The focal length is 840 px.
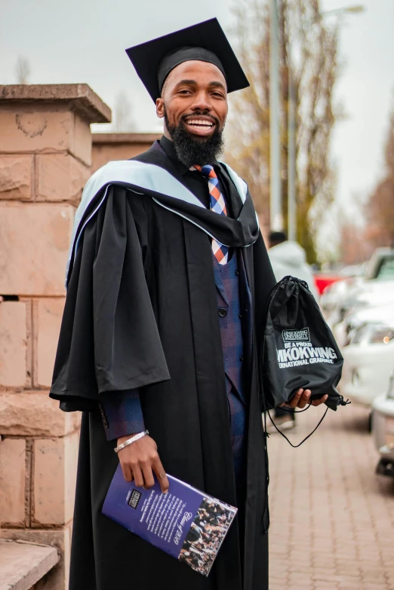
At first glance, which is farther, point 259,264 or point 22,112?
point 22,112

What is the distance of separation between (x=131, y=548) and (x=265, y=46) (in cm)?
2677

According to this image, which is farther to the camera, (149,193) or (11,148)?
(11,148)

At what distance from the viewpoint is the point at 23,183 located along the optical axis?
12.3 ft

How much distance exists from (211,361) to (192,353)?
0.23 feet

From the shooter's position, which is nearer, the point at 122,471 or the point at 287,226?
the point at 122,471

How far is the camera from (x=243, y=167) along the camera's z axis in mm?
29109

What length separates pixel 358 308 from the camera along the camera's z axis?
11070 millimetres

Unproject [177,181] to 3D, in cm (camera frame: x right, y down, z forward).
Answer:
(-6, -38, 280)

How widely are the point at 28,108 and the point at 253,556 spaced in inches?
85.5

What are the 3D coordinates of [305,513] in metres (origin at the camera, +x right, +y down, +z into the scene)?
(0.76, 1.53, 5.85)

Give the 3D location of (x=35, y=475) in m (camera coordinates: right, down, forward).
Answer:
(-0.72, 0.81, 3.75)

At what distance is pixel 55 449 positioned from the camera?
12.2 ft

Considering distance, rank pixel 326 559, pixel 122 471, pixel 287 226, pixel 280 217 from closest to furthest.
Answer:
pixel 122 471
pixel 326 559
pixel 280 217
pixel 287 226

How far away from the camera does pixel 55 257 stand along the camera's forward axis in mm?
3762

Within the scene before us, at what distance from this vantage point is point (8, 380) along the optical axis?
3.76 meters

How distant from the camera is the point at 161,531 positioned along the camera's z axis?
2535mm

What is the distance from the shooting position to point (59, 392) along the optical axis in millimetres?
2506

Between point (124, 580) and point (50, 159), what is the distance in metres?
1.92

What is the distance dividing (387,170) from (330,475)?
186 ft

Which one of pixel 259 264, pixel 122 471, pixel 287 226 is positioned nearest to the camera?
pixel 122 471

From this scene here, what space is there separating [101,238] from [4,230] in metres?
1.30

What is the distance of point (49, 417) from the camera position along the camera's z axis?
146 inches
